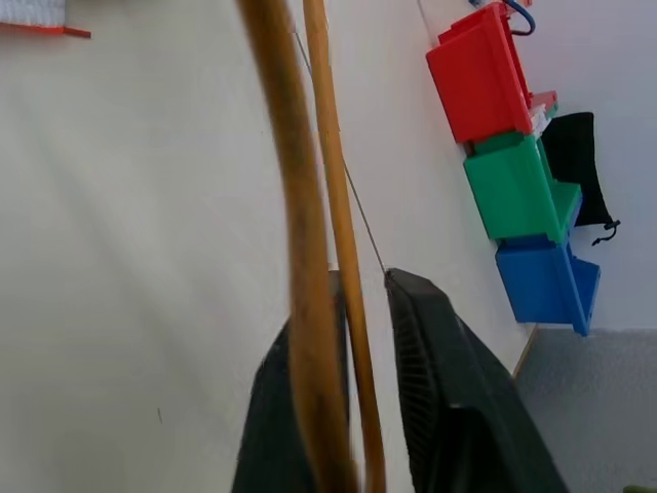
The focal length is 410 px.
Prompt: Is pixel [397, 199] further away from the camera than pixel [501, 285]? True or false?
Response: False.

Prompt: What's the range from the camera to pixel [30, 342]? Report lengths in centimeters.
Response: Roughly 14 cm from the viewpoint.

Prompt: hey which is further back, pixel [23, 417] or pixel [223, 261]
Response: My answer is pixel [223, 261].

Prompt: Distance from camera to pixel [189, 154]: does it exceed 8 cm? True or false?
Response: True.

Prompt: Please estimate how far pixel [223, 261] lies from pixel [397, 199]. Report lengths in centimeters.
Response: Just about 18 cm.

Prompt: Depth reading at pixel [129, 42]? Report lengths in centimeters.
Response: Maybe 18 cm.

